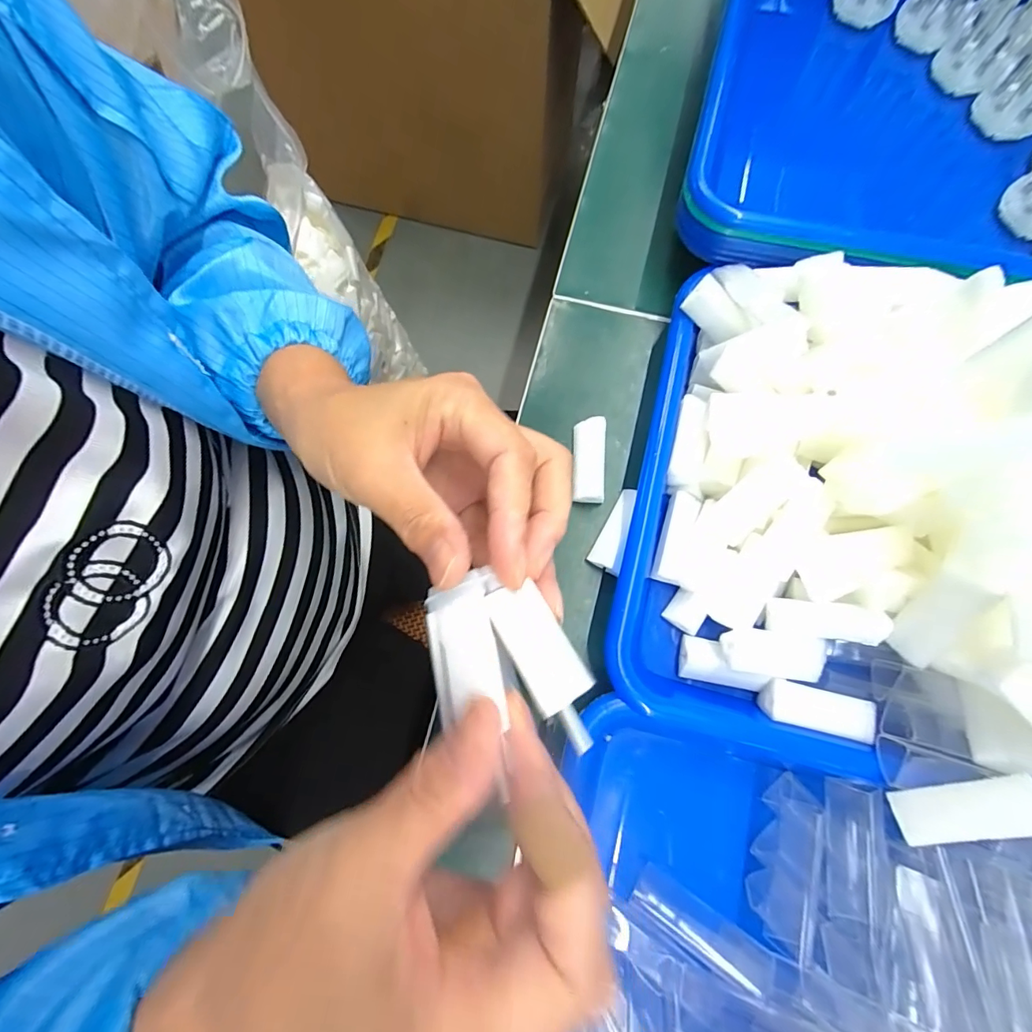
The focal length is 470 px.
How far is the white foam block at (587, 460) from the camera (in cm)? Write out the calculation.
Endpoints: (590, 417), (587, 504)
Actual size ≈ 4.8 cm
Size in the image = √((590 − 587)² + (504 − 417)²) = 87 px
Distance from the camera = focal length × actual size / size in the image = 470 × 4.8 / 87 = 25.9 cm
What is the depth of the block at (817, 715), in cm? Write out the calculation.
Endpoints: (758, 695), (876, 725)
Actual size ≈ 5.6 cm
Size in the image = √((876 − 758)² + (725 − 695)²) = 122 px
Distance from the camera = focal length × actual size / size in the image = 470 × 5.6 / 122 = 21.6 cm
